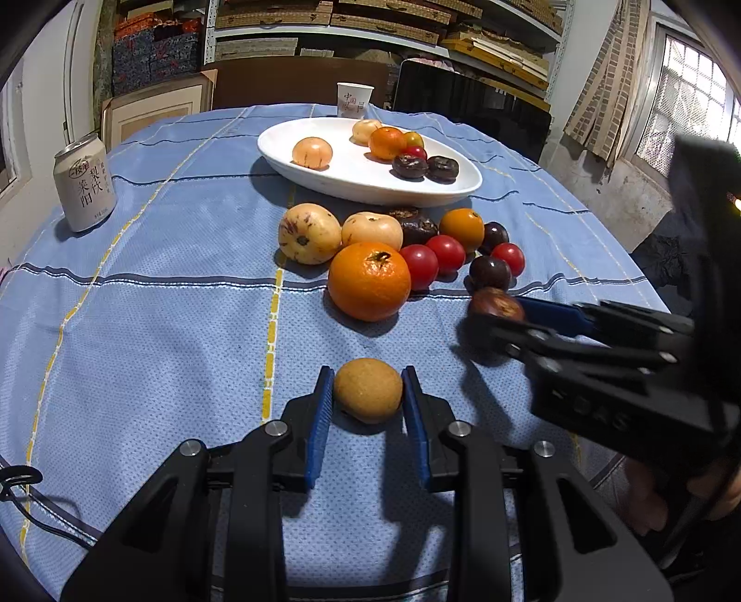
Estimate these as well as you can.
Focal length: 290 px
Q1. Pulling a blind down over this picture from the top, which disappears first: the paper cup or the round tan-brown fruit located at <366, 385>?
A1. the paper cup

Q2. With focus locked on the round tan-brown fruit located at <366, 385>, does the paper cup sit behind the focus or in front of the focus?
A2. behind the focus

